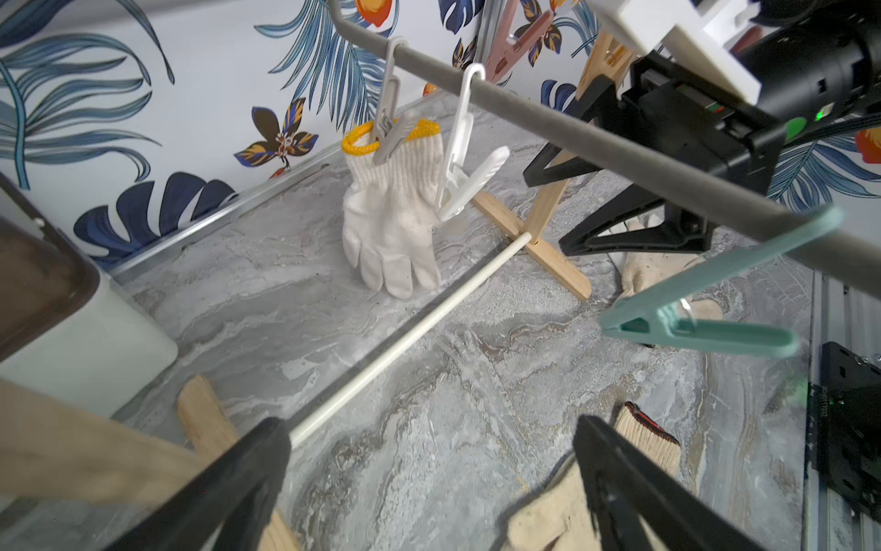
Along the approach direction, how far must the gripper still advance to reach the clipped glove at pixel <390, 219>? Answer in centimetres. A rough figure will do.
That'd be 22 cm.
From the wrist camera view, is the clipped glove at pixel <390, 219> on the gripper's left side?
Yes.
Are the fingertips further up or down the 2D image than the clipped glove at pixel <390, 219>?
The fingertips are further down in the 2D image.
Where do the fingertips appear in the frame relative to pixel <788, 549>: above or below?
In the frame, the fingertips are above pixel <788, 549>.
